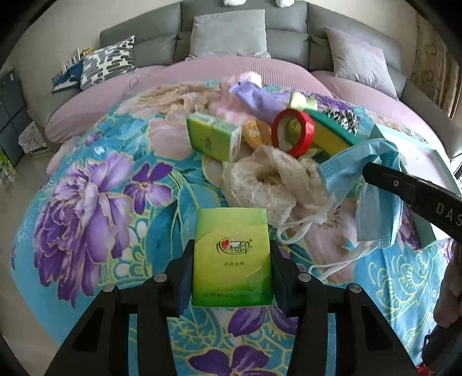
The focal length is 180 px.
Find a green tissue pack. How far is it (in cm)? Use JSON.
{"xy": [231, 265], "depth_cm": 9.5}
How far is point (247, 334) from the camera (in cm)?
10.0
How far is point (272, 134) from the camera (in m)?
0.196
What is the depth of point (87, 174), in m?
0.195
